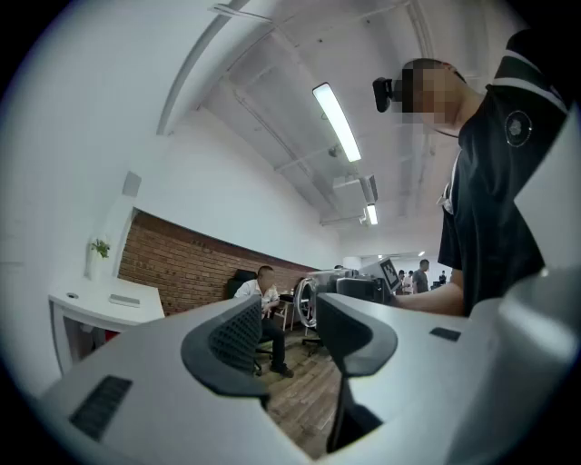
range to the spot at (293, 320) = 250.4 cm
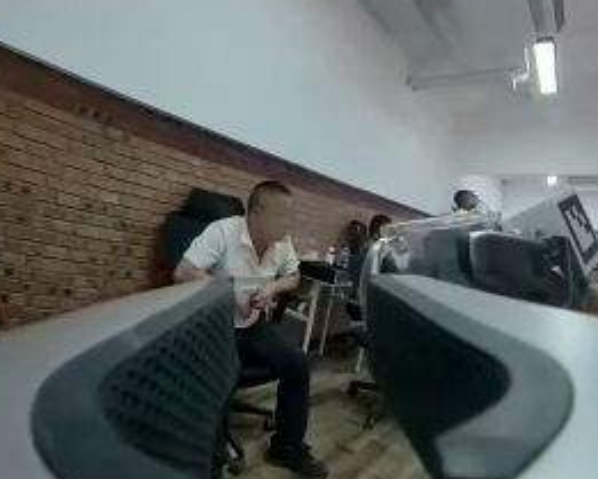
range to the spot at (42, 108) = 117.1 cm
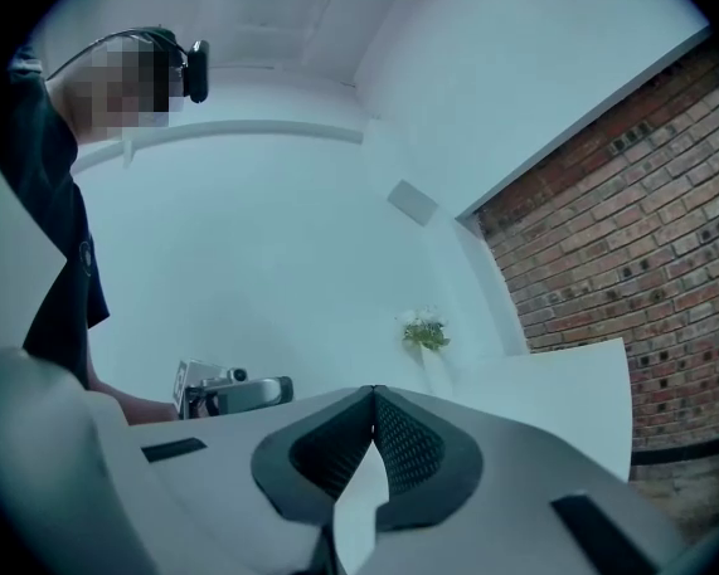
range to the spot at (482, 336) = 69.1 cm
